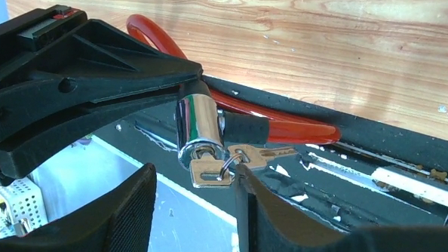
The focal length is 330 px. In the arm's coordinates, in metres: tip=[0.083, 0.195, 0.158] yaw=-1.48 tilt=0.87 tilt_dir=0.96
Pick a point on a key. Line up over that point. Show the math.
Key: at (257, 155)
Going straight down, the gripper lands at: (214, 164)
Offset right in the picture ~ 0.012 m
Offset up in the picture ~ 0.003 m
Picture right, in the arm's axes = (cos(yaw), sin(yaw)) = (cos(-1.48), sin(-1.48)) = (0.091, -0.996)
Picture up, in the arm's axes = (-sin(yaw), cos(yaw)) = (0.996, 0.091)
Move = offset right * picture right + offset up * picture up = 0.012 * (0.091, -0.996) + 0.003 * (0.996, 0.091) = (0.004, -0.012) m
New position = tip + move = (0.083, 0.195) + (0.004, -0.012) = (0.087, 0.183) m
Distance to move = sqrt(0.004**2 + (-0.012)**2) = 0.013 m
Lined up to begin with (within 0.02 m)? 0.013 < 0.02, so yes
